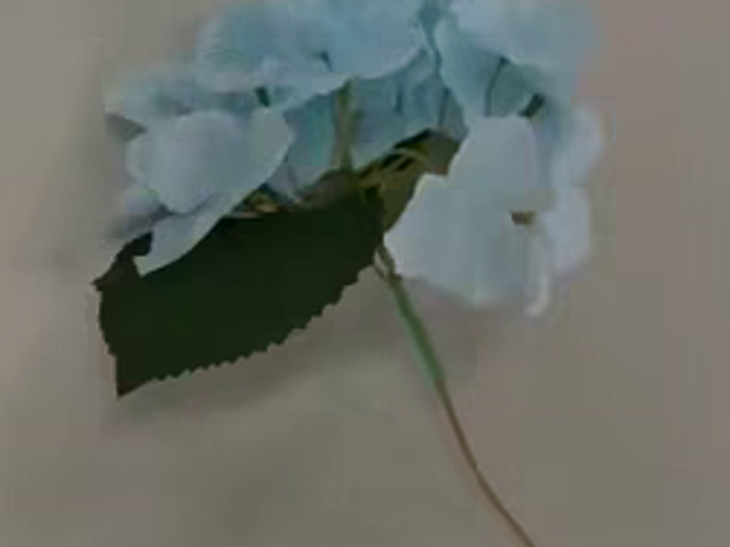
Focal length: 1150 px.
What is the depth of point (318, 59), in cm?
34.4
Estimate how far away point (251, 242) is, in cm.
35.4
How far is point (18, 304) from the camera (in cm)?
36.2
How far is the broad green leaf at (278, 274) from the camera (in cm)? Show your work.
Real size ≈ 8.8 cm
Endpoints: (102, 328), (377, 244)
Apparent size = √((377 - 102)² + (328 - 244)²) = 288 px
Depth = focal length × real size / apparent size = 1150 × 8.8 / 288 = 35.1 cm
